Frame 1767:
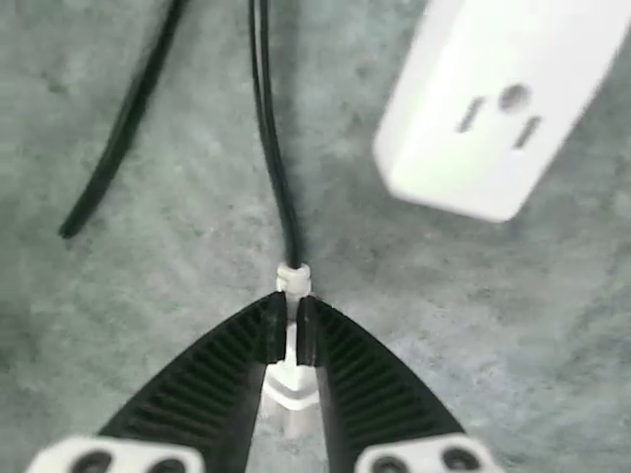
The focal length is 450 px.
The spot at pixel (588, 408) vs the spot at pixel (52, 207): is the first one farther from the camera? Yes
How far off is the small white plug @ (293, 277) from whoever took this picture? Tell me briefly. The small white plug @ (293, 277) sits about 4.8 inches away.
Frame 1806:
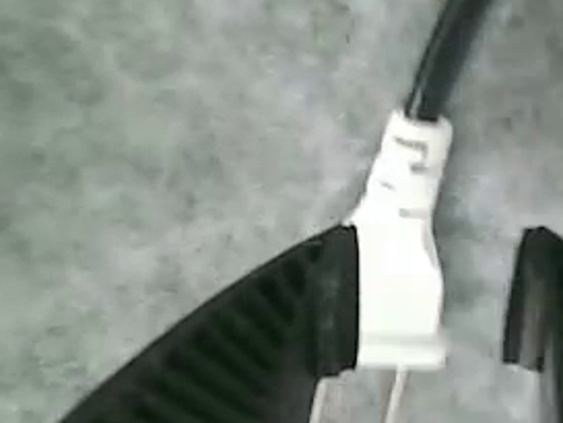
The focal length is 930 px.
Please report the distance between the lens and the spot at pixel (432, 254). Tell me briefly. Roughly 5.8 inches.
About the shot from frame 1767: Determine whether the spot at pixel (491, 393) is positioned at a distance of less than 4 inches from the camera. No
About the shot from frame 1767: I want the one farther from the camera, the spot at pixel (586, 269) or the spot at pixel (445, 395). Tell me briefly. The spot at pixel (445, 395) is more distant.
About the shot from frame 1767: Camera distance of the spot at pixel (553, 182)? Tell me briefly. Around 4.3 inches.
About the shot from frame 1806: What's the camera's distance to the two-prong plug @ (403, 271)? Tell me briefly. I'd estimate 5.9 inches.
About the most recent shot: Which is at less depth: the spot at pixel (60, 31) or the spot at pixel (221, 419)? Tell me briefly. The spot at pixel (221, 419), by the look of it.
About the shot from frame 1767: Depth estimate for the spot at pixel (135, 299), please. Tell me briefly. 5.2 inches, roughly.
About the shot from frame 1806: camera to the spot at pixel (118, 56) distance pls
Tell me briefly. 5.5 inches or so.
